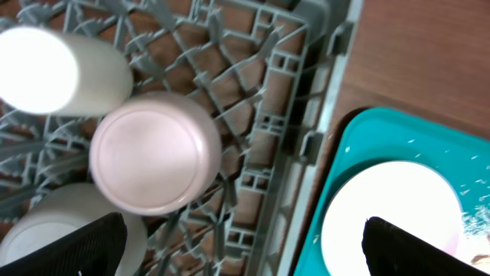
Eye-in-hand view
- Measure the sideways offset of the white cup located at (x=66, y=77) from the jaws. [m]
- Left by 0.12 meters.
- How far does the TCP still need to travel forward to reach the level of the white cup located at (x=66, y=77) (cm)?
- 10 centimeters.
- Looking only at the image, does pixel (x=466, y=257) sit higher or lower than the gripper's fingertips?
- Lower.
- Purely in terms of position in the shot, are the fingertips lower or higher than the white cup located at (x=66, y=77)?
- Lower.
